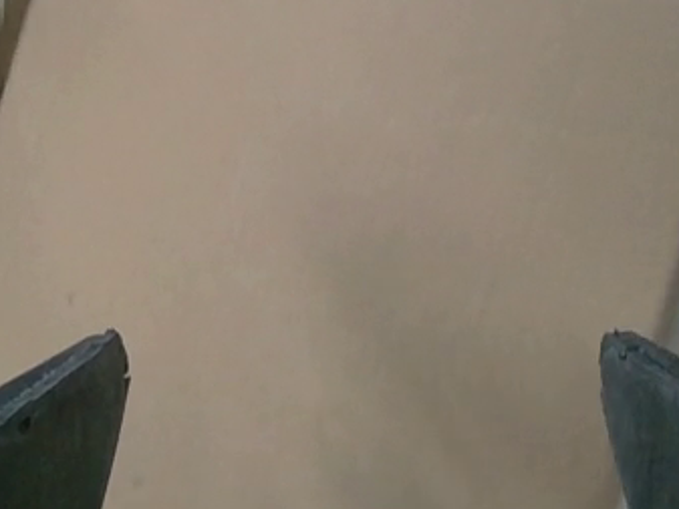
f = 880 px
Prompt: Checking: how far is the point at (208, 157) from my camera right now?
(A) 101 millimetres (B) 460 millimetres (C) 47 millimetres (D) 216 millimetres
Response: D

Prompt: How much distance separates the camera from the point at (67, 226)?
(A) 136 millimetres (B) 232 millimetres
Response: B

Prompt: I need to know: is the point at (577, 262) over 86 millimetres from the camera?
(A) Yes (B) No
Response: A

